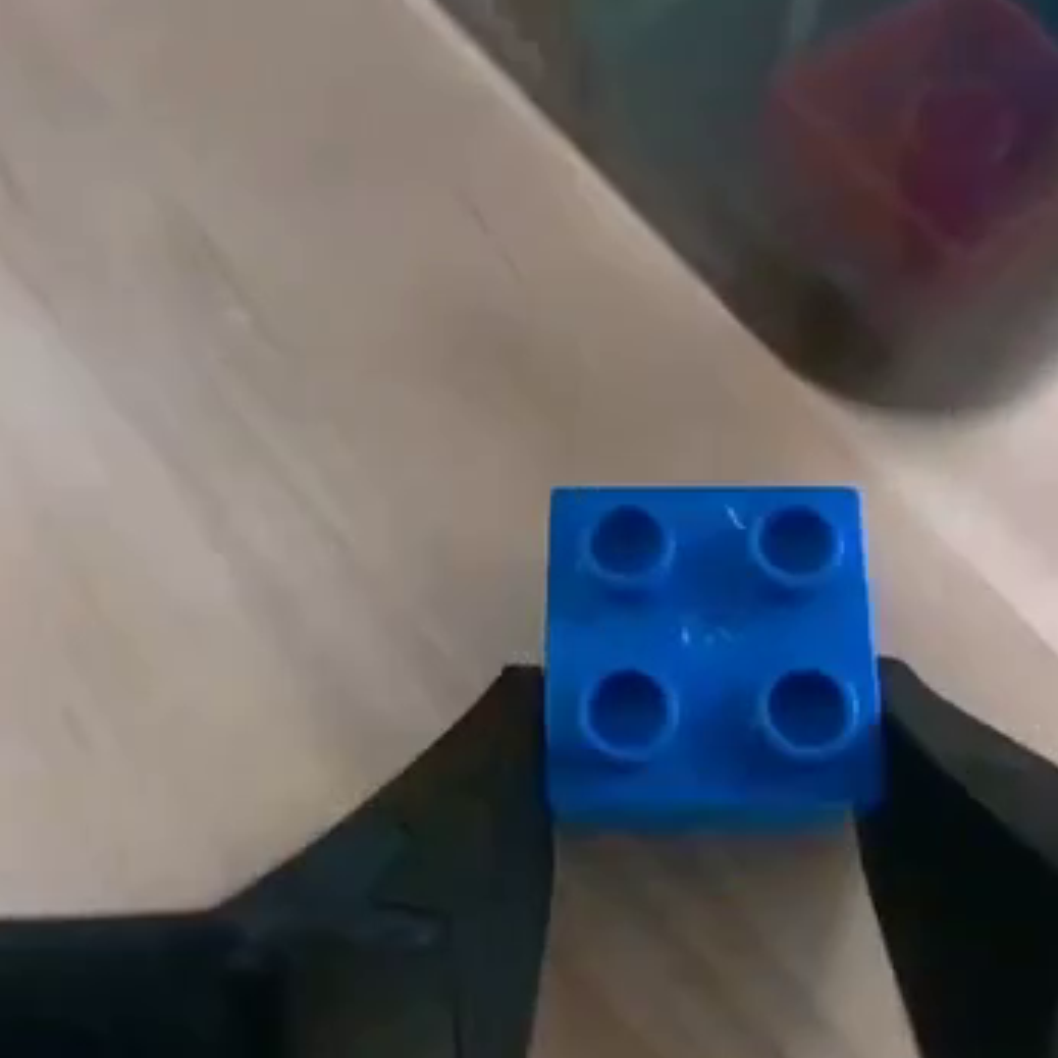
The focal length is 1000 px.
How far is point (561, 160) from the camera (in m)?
0.133
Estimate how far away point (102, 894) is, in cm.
10.2
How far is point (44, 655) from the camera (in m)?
0.111
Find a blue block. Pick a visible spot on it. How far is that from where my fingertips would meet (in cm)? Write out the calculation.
Where the fingertips would meet: at (713, 713), depth: about 10.9 cm
Blue block: at (710, 658), depth: about 9.3 cm
Forward = object depth - fingertip depth = 9.3 - 10.9 = -1.6 cm
Right of the fingertips: about -0.2 cm
Down from the fingertips: about -0.8 cm
Distance = sqrt(forward^2 + right^2 + down^2) = sqrt((-1.6)^2 + (-0.2)^2 + (-0.8)^2) = 1.8 cm
